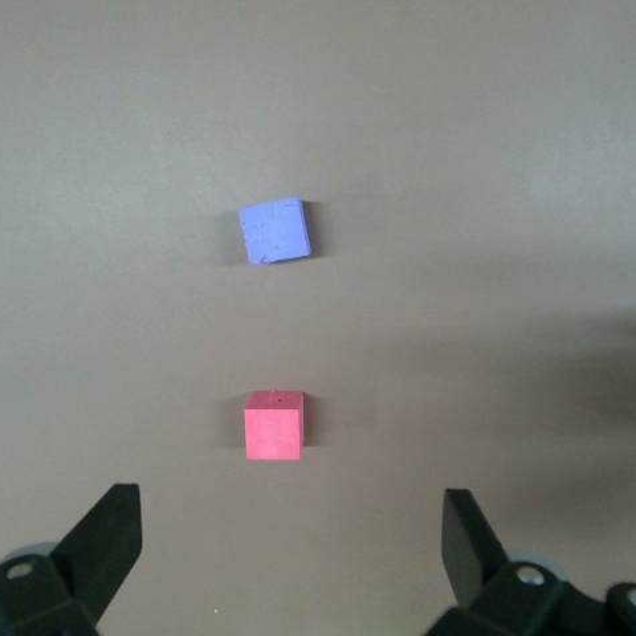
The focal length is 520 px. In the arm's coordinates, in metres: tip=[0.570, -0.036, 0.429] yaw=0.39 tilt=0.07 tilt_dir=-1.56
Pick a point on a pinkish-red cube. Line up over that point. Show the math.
Pinkish-red cube: at (274, 424)
Going straight down, the gripper lands at: (325, 321)
Error right in the image ≈ -0.055 m
Error up in the image ≈ -0.105 m
Image right, in the arm's axes = (cos(yaw), sin(yaw)) = (cos(0.39), sin(0.39)) = (0.925, 0.380)
Image up, in the arm's axes = (-sin(yaw), cos(yaw)) = (-0.380, 0.925)
Move = error right × image right + error up × image up = -0.055 × (0.925, 0.380) + (-0.105) × (-0.380, 0.925) = (-0.011, -0.118) m
Target = tip + move = (0.570, -0.036) + (-0.011, -0.118) = (0.559, -0.154) m
Distance to move = √((-0.011)² + (-0.118)²) = 0.119 m
Lined up already (within 0.02 m)? 0.119 ≥ 0.02, so no
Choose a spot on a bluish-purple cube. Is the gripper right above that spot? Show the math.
Bluish-purple cube: at (274, 232)
Going straight down, the gripper lands at: (325, 321)
Error right in the image ≈ -0.047 m
Error up in the image ≈ 0.101 m
Image right, in the arm's axes = (cos(yaw), sin(yaw)) = (cos(0.39), sin(0.39)) = (0.925, 0.380)
Image up, in the arm's axes = (-sin(yaw), cos(yaw)) = (-0.380, 0.925)
Move = error right × image right + error up × image up = -0.047 × (0.925, 0.380) + 0.101 × (-0.380, 0.925) = (-0.082, 0.076) m
Target = tip + move = (0.570, -0.036) + (-0.082, 0.076) = (0.488, 0.040) m
Distance to move = √((-0.082)² + 0.076²) = 0.112 m
Lined up (within 0.02 m)? 0.112 ≥ 0.02, so no
